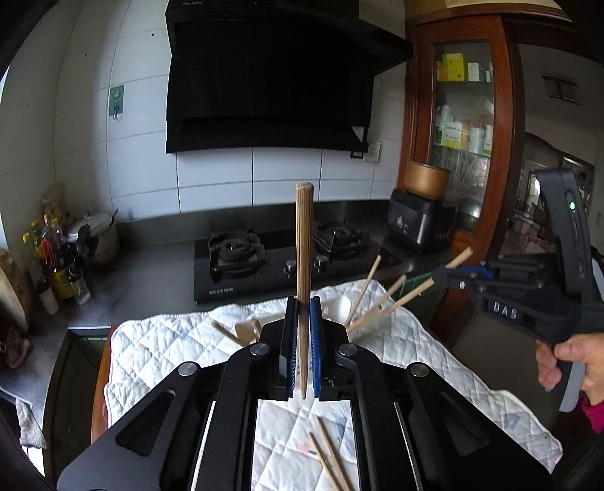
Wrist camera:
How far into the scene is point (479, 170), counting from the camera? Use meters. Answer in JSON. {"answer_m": 0.848}
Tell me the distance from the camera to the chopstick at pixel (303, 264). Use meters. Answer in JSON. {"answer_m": 0.115}
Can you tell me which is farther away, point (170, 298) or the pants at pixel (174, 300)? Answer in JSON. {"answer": null}
